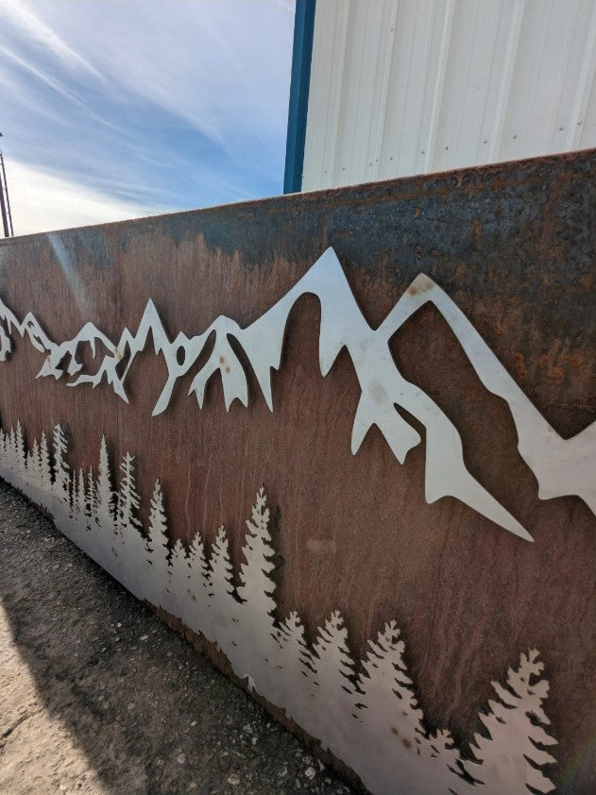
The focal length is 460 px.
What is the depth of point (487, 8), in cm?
140.8
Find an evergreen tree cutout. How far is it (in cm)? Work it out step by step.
Pixel: (515, 734)
Edge pixels: (503, 794), (532, 649)
Size in the image = √((532 - 503)² + (794 - 649)²) = 148 px
True size ≈ 27.4 cm
Depth = focal length × true size / size in the image = 460 × 27.4 / 148 = 85.2 cm
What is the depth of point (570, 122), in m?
1.323
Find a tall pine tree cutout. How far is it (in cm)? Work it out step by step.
Pixel: (258, 583)
Edge pixels: (258, 654), (260, 488)
Size in the image = √((260 - 258)² + (654 - 488)²) = 166 px
True size ≈ 44.3 cm
Depth = focal length × true size / size in the image = 460 × 44.3 / 166 = 122.8 cm
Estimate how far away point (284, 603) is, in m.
1.158
